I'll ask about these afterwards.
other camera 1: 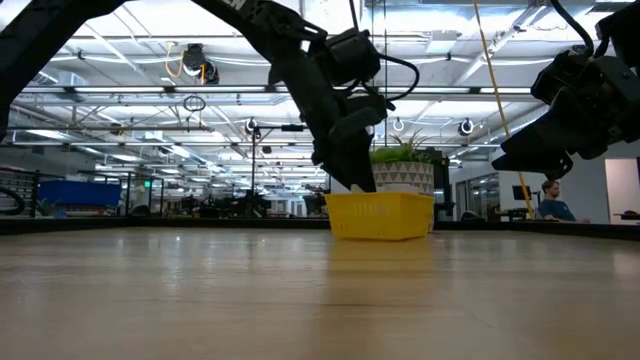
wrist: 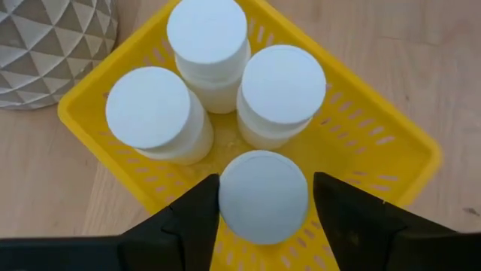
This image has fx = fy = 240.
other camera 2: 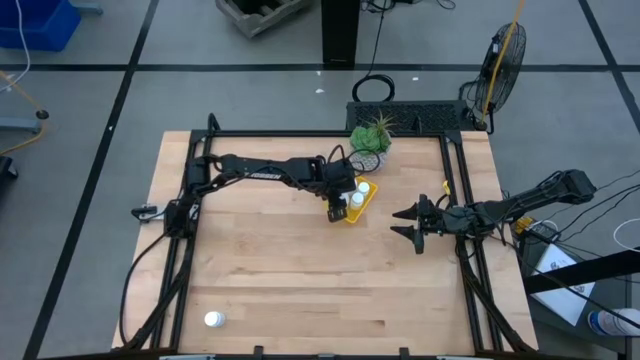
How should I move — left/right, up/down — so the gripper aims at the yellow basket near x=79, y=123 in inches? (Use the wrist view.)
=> left by 3.4; up by 0.9
